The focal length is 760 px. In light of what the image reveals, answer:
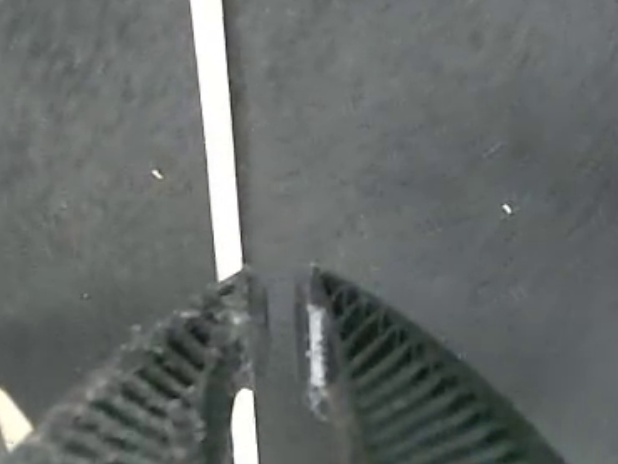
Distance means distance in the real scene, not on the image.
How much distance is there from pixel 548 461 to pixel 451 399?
0.047ft

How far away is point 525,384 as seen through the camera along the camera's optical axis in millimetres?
197

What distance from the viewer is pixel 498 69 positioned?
16.0 centimetres

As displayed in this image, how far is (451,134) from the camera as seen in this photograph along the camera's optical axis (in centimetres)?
16.5

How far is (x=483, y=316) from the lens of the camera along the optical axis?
186 mm

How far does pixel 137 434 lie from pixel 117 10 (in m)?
0.088

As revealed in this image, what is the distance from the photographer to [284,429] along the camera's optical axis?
197mm

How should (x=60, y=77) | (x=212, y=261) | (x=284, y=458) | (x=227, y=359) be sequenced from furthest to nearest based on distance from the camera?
1. (x=284, y=458)
2. (x=212, y=261)
3. (x=60, y=77)
4. (x=227, y=359)

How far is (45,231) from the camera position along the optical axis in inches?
6.57

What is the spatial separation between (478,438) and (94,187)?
0.337ft

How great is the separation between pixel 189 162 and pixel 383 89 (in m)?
0.044

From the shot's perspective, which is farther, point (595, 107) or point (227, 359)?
point (595, 107)

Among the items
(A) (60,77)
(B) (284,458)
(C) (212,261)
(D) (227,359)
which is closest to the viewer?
(D) (227,359)

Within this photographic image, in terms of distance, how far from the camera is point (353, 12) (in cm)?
15.1

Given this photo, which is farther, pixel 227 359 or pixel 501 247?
pixel 501 247

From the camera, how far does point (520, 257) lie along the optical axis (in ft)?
0.592

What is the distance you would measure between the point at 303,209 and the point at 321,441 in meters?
0.067

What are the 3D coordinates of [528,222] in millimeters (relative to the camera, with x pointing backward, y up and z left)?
(-177, 2, -51)

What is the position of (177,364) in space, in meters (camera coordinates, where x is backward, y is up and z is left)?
(-0.106, -0.018, 0.018)

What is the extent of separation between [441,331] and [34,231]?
0.098 m

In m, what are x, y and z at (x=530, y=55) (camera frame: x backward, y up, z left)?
(-0.159, 0.037, -0.047)

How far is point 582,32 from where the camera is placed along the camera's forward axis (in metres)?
0.157

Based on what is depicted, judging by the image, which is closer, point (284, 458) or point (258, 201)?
point (258, 201)
